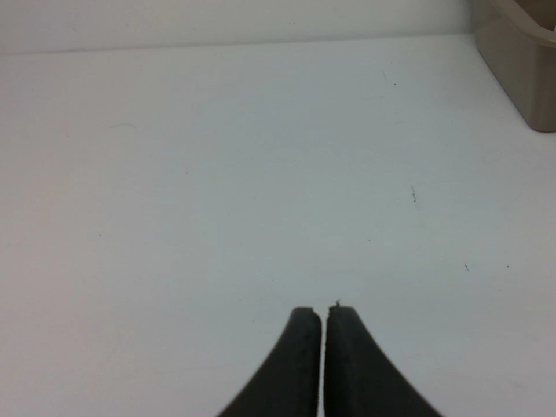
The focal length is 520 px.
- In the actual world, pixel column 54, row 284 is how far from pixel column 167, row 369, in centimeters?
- 9.7 cm or so.
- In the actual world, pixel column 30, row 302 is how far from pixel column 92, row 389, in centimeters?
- 7.6 cm or so.
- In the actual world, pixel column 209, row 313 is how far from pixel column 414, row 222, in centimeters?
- 14.6 cm or so.
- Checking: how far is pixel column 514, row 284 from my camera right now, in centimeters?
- 29.8 cm, roughly.
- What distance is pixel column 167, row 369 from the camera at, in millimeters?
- Roughly 271 mm.
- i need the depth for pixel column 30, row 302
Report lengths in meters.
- It's about 0.311 m away.
